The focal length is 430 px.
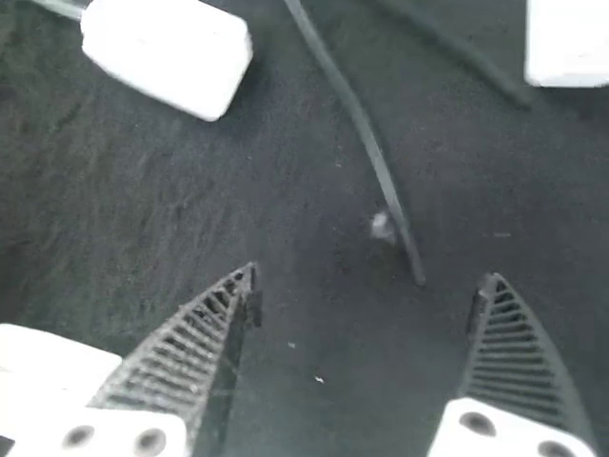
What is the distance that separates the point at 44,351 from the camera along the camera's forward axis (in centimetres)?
15.3

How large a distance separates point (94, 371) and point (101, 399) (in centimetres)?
7.9

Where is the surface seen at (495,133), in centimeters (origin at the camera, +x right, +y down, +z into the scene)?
(7.5, -3.4, 16.7)

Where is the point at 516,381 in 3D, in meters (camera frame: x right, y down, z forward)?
(0.043, 0.031, 0.085)

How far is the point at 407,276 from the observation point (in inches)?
6.41

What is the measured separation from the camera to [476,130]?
0.547 feet

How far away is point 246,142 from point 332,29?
2.16 inches

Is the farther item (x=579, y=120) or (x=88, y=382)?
(x=579, y=120)

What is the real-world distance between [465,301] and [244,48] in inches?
4.80

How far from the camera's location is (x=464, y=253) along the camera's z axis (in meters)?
0.164

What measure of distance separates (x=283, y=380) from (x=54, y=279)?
91 millimetres

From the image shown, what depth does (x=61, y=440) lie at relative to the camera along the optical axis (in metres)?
0.070

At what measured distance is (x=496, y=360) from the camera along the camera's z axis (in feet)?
0.301

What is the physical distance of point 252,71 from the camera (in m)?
0.165

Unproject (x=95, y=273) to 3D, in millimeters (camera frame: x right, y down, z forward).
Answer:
(-75, 19, 159)

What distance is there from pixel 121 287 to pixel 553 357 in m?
0.137

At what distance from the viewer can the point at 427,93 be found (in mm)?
167

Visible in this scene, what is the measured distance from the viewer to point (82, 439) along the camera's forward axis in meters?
0.073

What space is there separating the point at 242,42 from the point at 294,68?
26 millimetres
